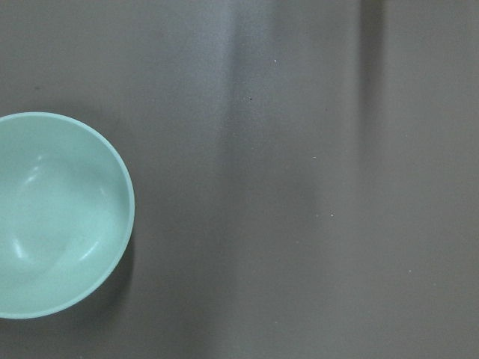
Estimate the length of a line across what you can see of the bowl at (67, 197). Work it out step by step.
Physical size ≈ 12.6 cm
Edge pixels: (67, 117), (67, 307)
Size in the image = 307 − 117 = 190 px
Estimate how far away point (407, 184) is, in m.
0.311
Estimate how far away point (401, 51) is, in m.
0.332
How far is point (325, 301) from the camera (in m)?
0.289
